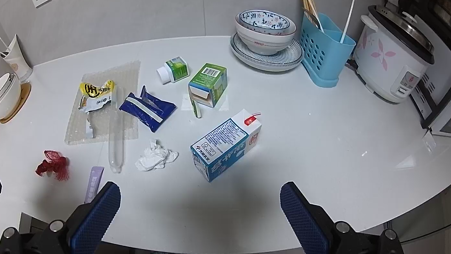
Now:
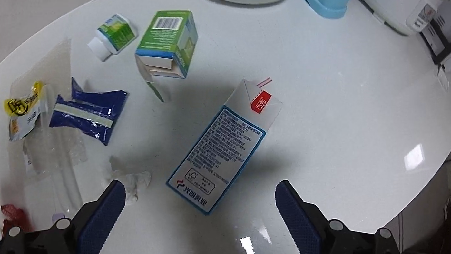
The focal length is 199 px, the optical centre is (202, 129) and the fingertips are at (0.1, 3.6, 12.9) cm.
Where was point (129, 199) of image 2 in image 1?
[159, 165]
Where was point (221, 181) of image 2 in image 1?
[220, 152]
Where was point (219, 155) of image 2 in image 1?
[221, 140]
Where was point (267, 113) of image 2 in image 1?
[251, 126]
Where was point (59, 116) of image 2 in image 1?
[127, 104]
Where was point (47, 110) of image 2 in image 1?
[115, 100]
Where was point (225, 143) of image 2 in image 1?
[226, 135]
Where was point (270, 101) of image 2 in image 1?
[255, 121]
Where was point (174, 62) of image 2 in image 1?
[209, 95]
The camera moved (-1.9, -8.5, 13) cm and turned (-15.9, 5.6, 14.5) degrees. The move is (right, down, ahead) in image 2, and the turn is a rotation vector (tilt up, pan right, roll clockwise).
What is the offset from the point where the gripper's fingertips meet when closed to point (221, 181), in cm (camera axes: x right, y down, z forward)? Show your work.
In image 1: (220, 152)
Lens distortion: small
Without the rotation = (220, 152) rotated by (15.9, -5.6, -14.5) degrees = (199, 94)
Disparity in y = 94 - 181 = -87 px
Pixels from centre = 94 - 129 = -35 px
Depth = (focal length * move down - pixels from centre * move ahead) / disparity = (199 * (-8.5) - (-35) * 13) / (-87) = (-1691.5 - (-455)) / (-87) = -1236.5 / (-87) = 14.2 cm
Right of the camera: about 1.5 cm
Down from the camera: about 3.9 cm
From the fingertips = (right, down, depth) - fingertips = (1.5, 3.9, 14.2) - (0.1, 3.6, 12.9) = (1.4, 0.3, 1.3) cm
Between the fingers? maybe
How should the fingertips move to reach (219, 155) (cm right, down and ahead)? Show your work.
In image 1: (221, 140)
Lens distortion: small
Without the rotation = (221, 140) rotated by (15.9, -5.6, -14.5) degrees = (197, 82)
Disparity in y = 82 - 155 = -73 px
Pixels from centre = 82 - 129 = -47 px
Depth = (focal length * move down - pixels from centre * move ahead) / disparity = (199 * (-8.5) - (-47) * 13) / (-73) = (-1691.5 - (-611)) / (-73) = -1080.5 / (-73) = 14.8 cm
Right of the camera = (x - centre x) * depth / focal length = (219 - 202) * 14.8 / 199 = 1.3 cm
Down from the camera = (y - centre y) * depth / focal length = (155 - 129) * 14.8 / 199 = 1.9 cm
From the fingertips = (right, down, depth) - fingertips = (1.3, 1.9, 14.8) - (0.1, 3.6, 12.9) = (1.2, -1.7, 1.9) cm
Between the fingers? no
